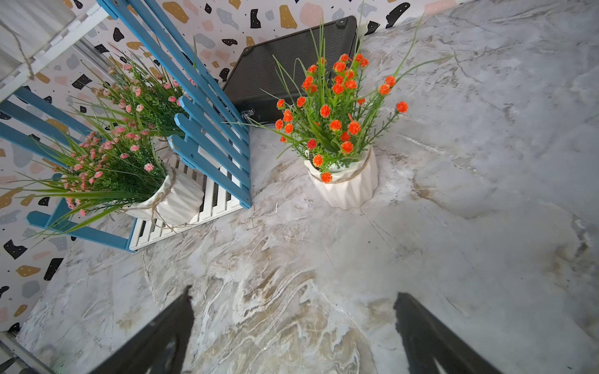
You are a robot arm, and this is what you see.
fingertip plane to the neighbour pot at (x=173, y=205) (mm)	243
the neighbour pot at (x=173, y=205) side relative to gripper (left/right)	left
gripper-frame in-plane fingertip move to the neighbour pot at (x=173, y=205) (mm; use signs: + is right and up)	[-211, -102]
